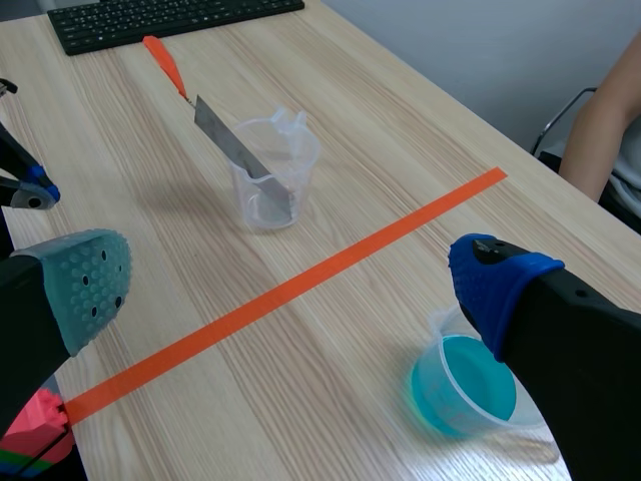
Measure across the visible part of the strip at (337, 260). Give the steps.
Physical size ~ 52.9 cm
Endpoints: (68, 414), (499, 168)
Apparent size = sqrt((499 - 68)**2 + (414 - 168)**2) = 496 px
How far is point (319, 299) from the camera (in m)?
0.382
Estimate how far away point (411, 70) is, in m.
0.635
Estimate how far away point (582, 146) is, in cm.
65.2
